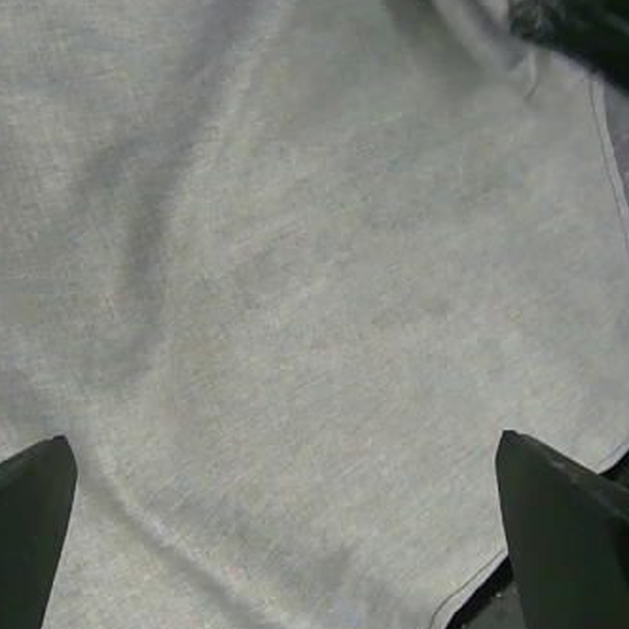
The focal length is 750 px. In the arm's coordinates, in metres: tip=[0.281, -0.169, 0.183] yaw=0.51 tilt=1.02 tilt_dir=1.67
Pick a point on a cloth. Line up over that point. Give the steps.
Cloth: pixel (163, 188)
Where the gripper would land: (51, 412)
Error right in the image ≈ 0.047 m
Error up in the image ≈ 0.095 m
Image right, in the arm's axes = (cos(yaw), sin(yaw)) = (cos(0.51), sin(0.51)) = (0.873, 0.488)
Image up, in the arm's axes = (-sin(yaw), cos(yaw)) = (-0.488, 0.873)
Move = error right * image right + error up * image up = 0.047 * (0.873, 0.488) + 0.095 * (-0.488, 0.873) = (-0.005, 0.106) m
Goal = tip + move = (0.281, -0.169) + (-0.005, 0.106) = (0.276, -0.063) m
Distance to move = sqrt((-0.005)^2 + 0.106^2) = 0.106 m
Lined up before moving (within 0.02 m)? 0.106 >= 0.02, so no
